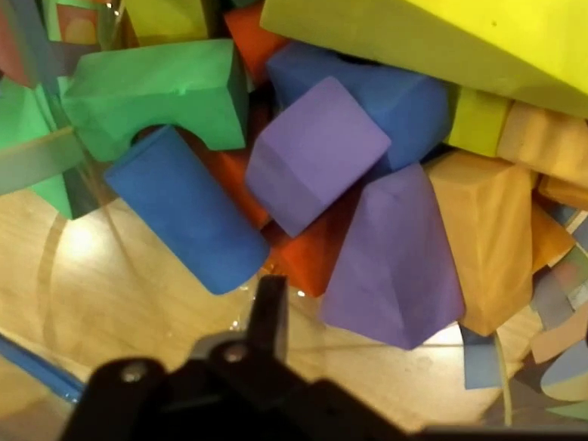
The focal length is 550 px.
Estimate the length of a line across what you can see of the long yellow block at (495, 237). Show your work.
Real size: about 3.8 cm
Edges: (451, 247), (530, 230)
Apparent size = sqrt((530 - 451)^2 + (247 - 230)^2) = 81 px
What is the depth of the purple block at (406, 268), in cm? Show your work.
Real size: about 7.4 cm
Edges: (380, 341), (434, 194)
Apparent size = sqrt((434 - 380)^2 + (341 - 194)^2) = 157 px
Depth = focal length * real size / apparent size = 550 * 7.4 / 157 = 25.9 cm
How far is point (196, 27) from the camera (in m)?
0.265
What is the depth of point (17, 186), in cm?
19.7
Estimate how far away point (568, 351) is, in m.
0.231
